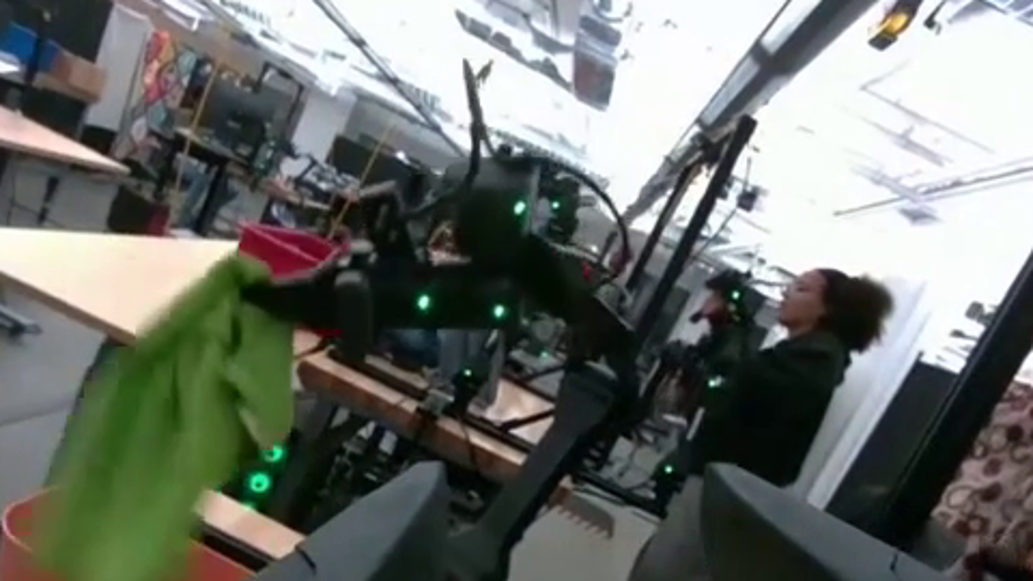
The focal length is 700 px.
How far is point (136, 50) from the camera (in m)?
4.652
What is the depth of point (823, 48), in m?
2.333
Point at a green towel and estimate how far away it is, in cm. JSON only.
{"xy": [186, 405], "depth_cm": 51.5}
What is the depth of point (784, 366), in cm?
204.4
